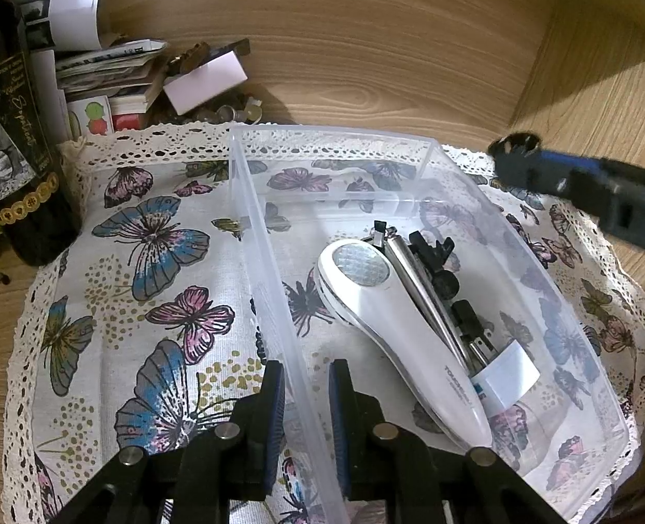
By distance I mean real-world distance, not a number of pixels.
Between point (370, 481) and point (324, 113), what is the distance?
0.394 meters

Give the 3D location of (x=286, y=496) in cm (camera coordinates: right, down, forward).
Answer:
(-1.6, 10.9, 11.8)

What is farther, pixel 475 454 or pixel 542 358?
pixel 542 358

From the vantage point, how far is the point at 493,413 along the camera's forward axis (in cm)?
14.9

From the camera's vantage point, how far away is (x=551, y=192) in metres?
0.121

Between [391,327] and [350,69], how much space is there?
1.058 feet

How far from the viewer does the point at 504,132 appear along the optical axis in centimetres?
45.4

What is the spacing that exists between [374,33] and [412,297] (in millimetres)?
320

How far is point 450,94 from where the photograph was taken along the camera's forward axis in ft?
1.279

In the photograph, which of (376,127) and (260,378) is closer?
(260,378)

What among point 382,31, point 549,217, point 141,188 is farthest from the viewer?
point 549,217

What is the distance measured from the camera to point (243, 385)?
14.8 centimetres

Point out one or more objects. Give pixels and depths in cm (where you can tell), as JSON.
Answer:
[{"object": "dark wine bottle", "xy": [3, 137]}, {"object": "clear plastic bin", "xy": [428, 157]}, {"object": "small white block", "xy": [506, 375], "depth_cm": 14.9}, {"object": "butterfly cloth", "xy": [143, 287], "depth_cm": 18.0}]

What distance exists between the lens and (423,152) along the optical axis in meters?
0.243

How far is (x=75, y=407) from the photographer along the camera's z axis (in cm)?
12.0

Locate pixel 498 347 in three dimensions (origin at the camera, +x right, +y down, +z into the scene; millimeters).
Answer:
(130, 60, 202)

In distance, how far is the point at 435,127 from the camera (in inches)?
16.87

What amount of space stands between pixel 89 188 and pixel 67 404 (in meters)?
0.189
